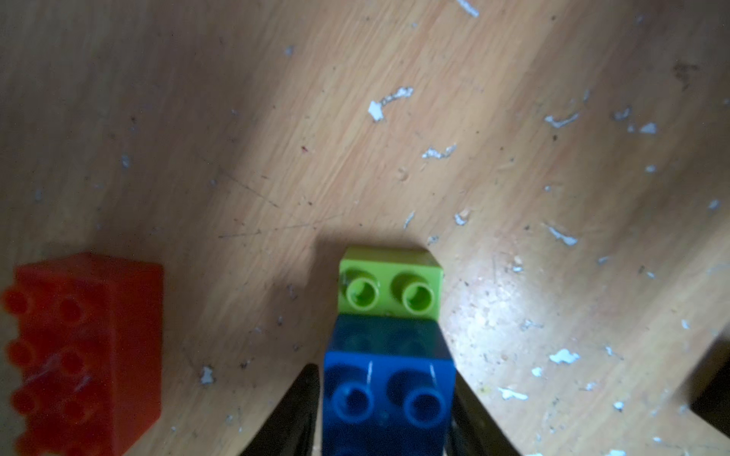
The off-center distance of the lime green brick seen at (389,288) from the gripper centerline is 0.5 cm to the right.
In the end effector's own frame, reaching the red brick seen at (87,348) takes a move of 8.8 cm to the left, 2.3 cm up and 0.8 cm back.
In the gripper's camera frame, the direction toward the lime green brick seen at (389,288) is up.
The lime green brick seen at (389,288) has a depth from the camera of 7.8 cm.
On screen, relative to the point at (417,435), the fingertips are higher.
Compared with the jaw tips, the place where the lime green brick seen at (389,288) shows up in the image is higher.
